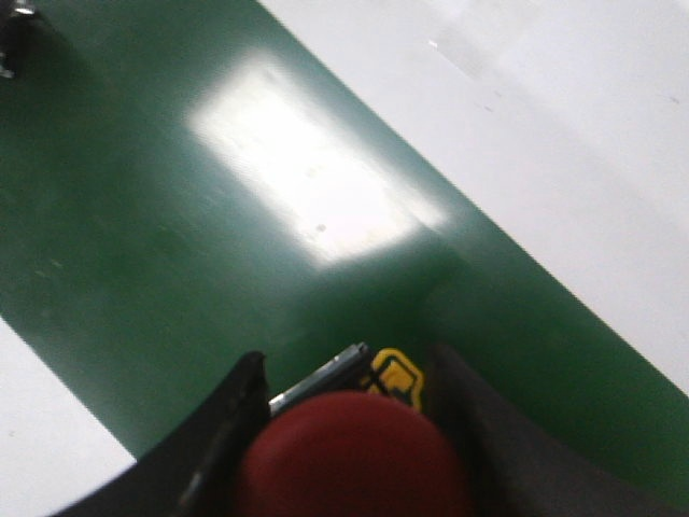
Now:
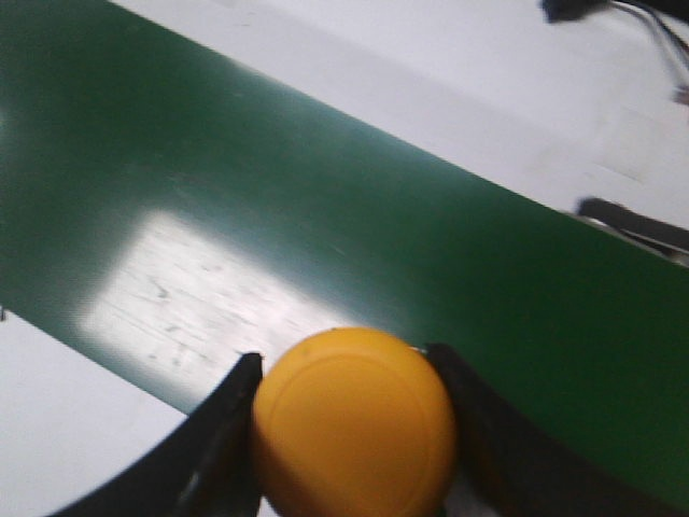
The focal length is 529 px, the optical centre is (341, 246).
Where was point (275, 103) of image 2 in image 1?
[574, 334]
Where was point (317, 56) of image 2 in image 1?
[579, 181]
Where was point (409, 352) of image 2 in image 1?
moved
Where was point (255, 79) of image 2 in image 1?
[555, 289]
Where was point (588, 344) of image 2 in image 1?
out of view
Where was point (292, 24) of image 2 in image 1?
[557, 125]
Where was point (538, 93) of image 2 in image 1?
out of view
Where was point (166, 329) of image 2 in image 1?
out of view
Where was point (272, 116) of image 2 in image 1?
[567, 352]
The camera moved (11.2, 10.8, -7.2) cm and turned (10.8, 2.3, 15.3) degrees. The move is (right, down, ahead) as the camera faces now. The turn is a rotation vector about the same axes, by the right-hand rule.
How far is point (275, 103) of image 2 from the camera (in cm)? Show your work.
In image 1: (574, 334)
Lens distortion: small
Without the rotation = (574, 334) rotated by (-10.8, -2.3, -15.3) degrees = (586, 372)
Shift in x = 586 - 275 = 311 px
Pixels from centre = 586 - 341 = 245 px
Depth = (focal length × move right - pixels from centre × move ahead) / shift = (529 × 11.2 - 245 × (-7.2)) / 311 = (5924.8 - (-1764)) / 311 = 7688.8 / 311 = 24.7 cm
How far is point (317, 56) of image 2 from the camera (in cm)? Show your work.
In image 1: (579, 181)
Lens distortion: small
Without the rotation = (579, 181) rotated by (-10.8, -2.3, -15.3) degrees = (539, 224)
Shift in x = 539 - 317 = 222 px
Pixels from centre = 539 - 341 = 198 px
Depth = (focal length × move right - pixels from centre × move ahead) / shift = (529 × 11.2 - 198 × (-7.2)) / 222 = (5924.8 - (-1425.6)) / 222 = 7350.4 / 222 = 33.1 cm
